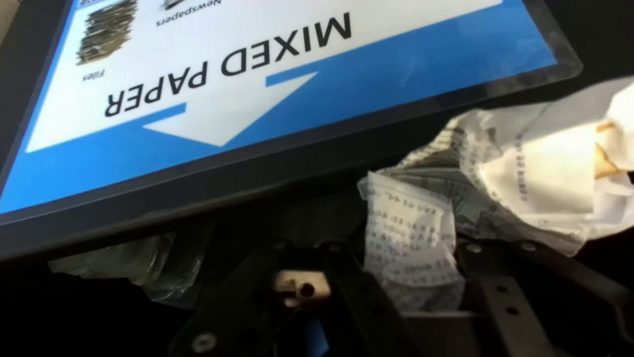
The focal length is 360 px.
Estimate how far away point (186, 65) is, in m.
0.204
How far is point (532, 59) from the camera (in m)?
0.141
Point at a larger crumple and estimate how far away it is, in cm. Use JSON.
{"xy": [539, 179], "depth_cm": 10.7}
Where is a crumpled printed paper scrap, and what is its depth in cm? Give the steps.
Pixel: (413, 233)
Edge pixels: (364, 242), (456, 244)
Size in the image = √((456 - 364)² + (244 - 242)²) = 92 px
True size ≈ 2.9 cm
Distance = focal length × true size / size in the image = 360 × 2.9 / 92 = 11.3 cm
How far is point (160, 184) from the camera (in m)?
0.172
